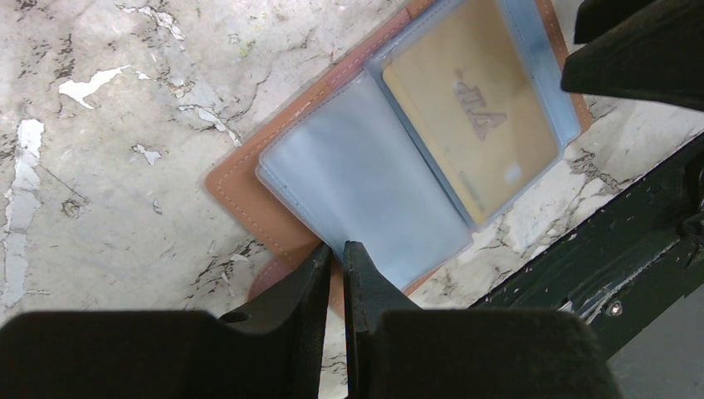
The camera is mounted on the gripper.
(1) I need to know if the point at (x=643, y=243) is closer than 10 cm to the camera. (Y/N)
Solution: N
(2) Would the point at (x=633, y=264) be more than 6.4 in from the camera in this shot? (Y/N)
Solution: Y
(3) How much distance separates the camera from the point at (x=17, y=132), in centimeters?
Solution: 10.8 cm
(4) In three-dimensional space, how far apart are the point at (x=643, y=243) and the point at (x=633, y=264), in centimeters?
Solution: 1.6 cm
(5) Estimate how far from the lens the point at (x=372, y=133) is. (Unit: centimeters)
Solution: 14.1 cm
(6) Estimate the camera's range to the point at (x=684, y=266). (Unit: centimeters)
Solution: 26.4 cm
